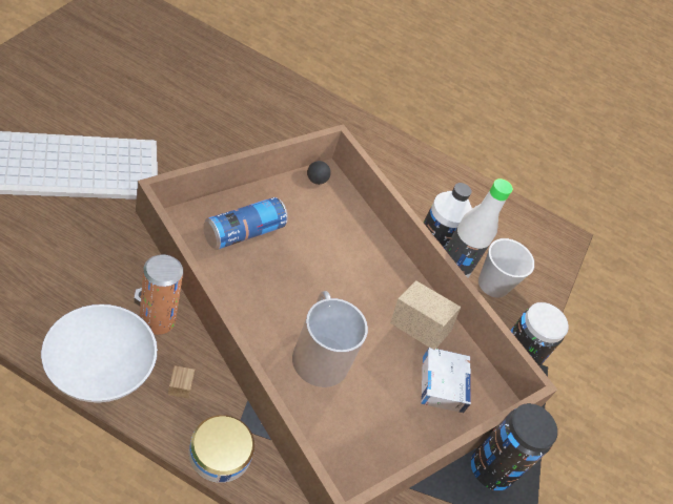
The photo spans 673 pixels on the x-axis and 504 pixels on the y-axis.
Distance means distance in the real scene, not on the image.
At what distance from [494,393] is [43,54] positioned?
1020 millimetres

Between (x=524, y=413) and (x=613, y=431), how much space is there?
4.133 ft

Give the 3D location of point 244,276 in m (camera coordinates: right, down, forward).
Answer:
(-0.147, 0.040, 1.233)

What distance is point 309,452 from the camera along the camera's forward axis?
0.998 m

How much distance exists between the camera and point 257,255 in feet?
4.150

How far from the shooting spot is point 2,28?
2535mm

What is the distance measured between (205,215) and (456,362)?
1.568 feet

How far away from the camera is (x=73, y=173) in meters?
1.261

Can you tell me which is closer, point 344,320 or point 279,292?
point 344,320

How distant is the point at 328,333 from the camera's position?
1.185 metres

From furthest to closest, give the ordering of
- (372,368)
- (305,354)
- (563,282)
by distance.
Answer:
(563,282), (372,368), (305,354)

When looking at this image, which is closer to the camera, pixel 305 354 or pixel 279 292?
pixel 305 354

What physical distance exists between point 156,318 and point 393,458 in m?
0.394

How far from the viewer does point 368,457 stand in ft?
3.583

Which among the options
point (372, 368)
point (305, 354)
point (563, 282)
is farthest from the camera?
point (563, 282)

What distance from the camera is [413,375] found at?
47.06 inches

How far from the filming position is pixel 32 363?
106.1cm

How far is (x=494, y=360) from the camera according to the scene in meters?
1.236

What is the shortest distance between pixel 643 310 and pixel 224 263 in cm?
168.4

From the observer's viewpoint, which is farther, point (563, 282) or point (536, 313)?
point (563, 282)

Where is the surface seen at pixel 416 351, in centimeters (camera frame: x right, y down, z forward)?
(12.8, 15.8, 122.5)

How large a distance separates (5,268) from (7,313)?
80 millimetres

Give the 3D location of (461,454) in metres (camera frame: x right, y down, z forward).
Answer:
(0.180, 0.292, 1.110)
